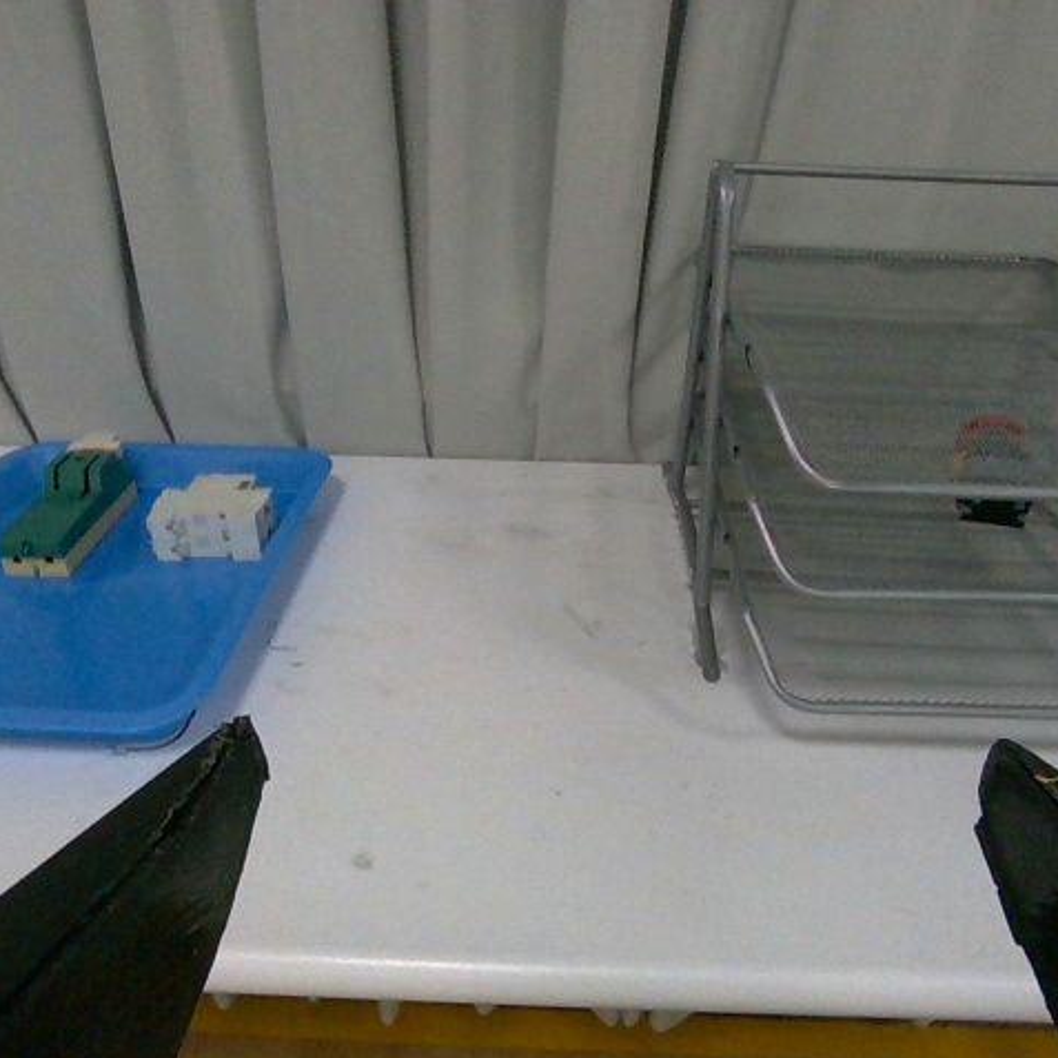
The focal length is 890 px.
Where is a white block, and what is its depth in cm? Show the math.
Position in the image: (211, 517)
Opposite edges: (149, 516), (273, 516)
Size in pixels = 273 − 149 = 124 px
Actual size ≈ 8.4 cm
Distance = focal length × actual size ÷ size in pixels = 890 × 8.4 ÷ 124 = 60.3 cm
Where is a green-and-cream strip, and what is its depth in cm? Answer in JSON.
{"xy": [69, 506], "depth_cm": 62.8}
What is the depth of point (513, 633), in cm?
55.1
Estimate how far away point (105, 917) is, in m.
0.070
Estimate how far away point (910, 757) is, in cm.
46.3
